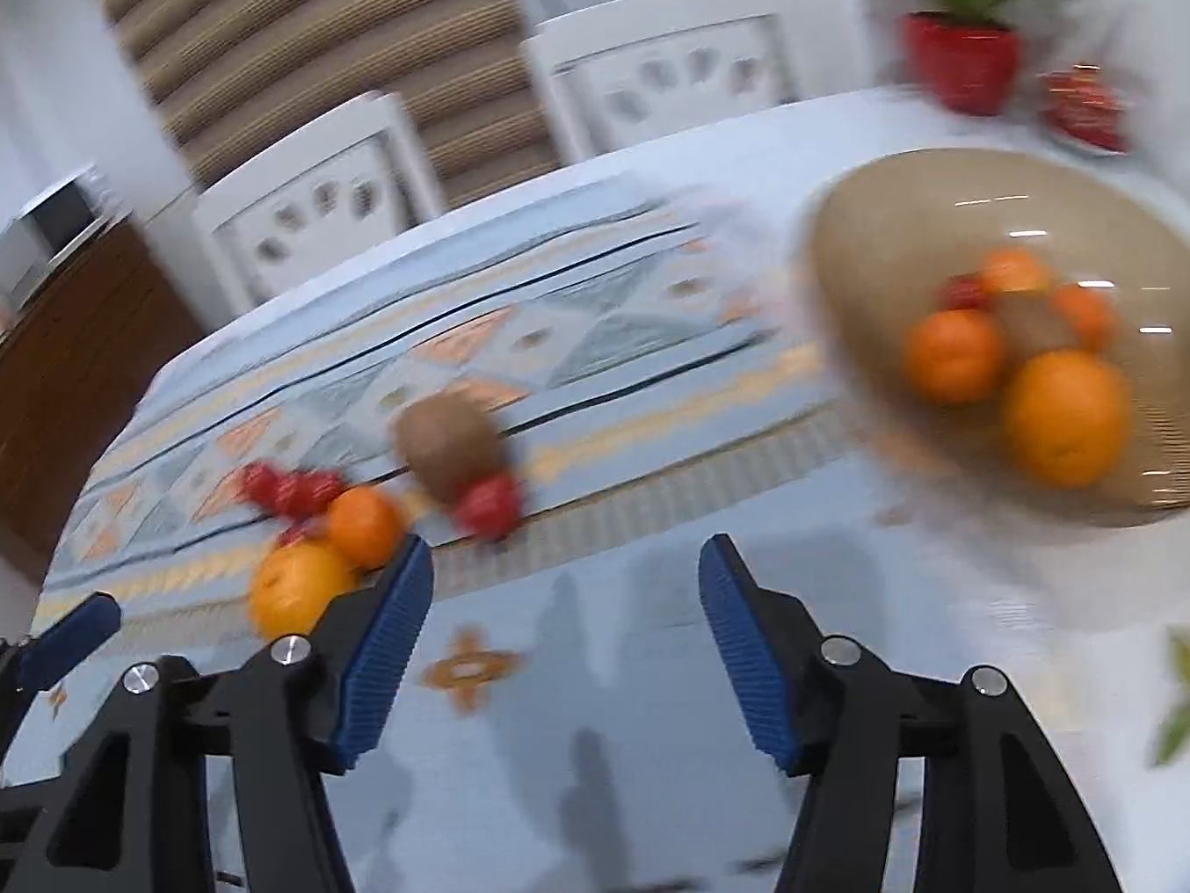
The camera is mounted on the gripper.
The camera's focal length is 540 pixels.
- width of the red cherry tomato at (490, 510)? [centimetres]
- Close to 3.1 cm.
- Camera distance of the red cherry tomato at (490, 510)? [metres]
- 0.237 m or so.
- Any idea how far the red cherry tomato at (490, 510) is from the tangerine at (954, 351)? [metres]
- Best guess: 0.222 m.
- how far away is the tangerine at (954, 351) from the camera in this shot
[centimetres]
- Depth: 19.5 cm.
